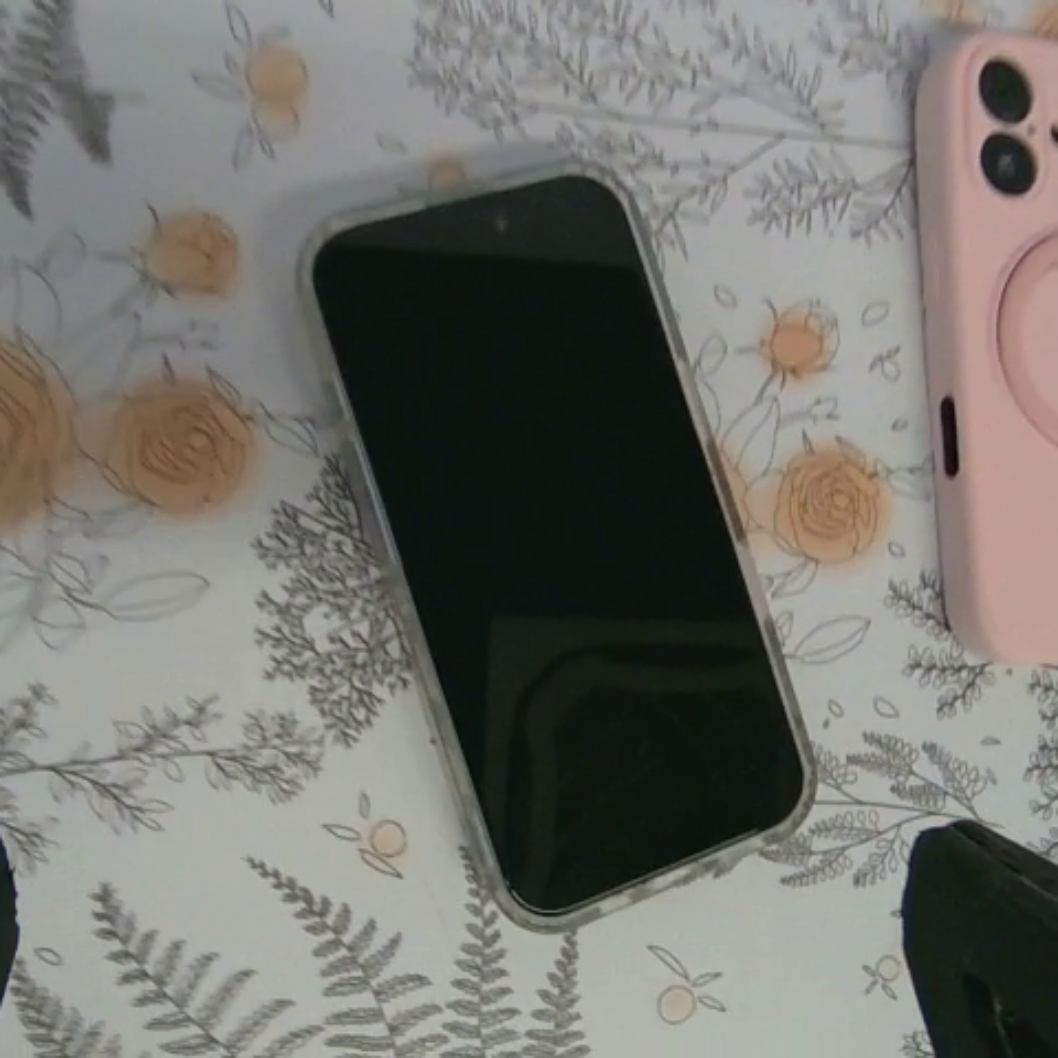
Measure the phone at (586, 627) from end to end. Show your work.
Actual size ≈ 14.7 cm
Edges: (451, 201), (668, 882)
Size in pixels = √((668 − 451)² + (882 − 201)²) = 715 px
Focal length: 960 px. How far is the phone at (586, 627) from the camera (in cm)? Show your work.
Depth = focal length × actual size ÷ size in pixels = 960 × 14.7 ÷ 715 = 19.7 cm
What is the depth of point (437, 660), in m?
0.19
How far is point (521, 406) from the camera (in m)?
0.20
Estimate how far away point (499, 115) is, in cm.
21.3
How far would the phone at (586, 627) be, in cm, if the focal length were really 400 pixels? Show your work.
Depth = focal length × actual size ÷ size in pixels = 400 × 14.7 ÷ 715 = 8.2 cm
